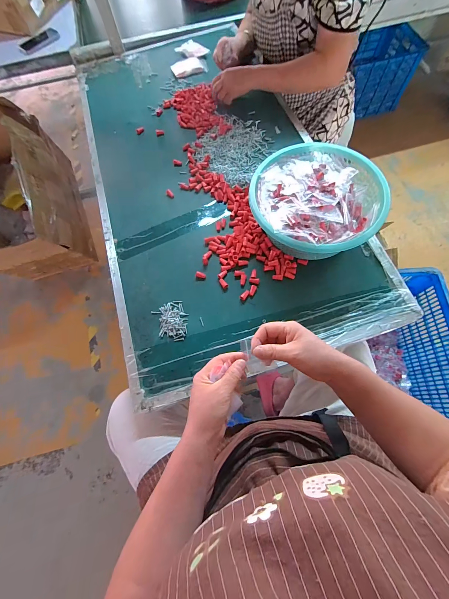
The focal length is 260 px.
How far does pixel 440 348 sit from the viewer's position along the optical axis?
101.0 cm

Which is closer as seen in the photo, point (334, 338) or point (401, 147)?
point (334, 338)

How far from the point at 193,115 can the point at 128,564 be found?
3.208 feet

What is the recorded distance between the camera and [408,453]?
12.91 inches

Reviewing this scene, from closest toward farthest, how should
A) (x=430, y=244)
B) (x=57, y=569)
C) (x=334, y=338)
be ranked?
(x=334, y=338), (x=57, y=569), (x=430, y=244)

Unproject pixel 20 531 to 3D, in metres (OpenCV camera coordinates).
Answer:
(-0.795, 0.902, 1.025)

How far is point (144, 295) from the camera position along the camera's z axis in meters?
0.588

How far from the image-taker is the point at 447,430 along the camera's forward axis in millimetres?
323

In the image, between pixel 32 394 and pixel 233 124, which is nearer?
pixel 233 124

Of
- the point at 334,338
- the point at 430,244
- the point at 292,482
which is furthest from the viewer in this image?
the point at 430,244

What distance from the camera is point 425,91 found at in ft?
5.299

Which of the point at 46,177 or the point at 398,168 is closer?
the point at 46,177

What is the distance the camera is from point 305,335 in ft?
1.217

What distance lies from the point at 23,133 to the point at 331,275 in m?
1.375

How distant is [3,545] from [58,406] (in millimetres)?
501

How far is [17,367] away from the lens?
1.315 m

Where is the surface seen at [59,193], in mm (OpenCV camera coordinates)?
(-747, -479, 1190)

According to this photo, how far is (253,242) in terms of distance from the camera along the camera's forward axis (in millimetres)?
603

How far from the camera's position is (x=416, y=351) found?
1140 mm

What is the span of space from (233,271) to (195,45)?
35.73 inches

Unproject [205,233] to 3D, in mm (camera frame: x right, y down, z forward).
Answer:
(-46, -159, 634)

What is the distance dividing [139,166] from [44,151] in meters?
0.772

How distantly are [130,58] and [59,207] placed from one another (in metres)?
0.644
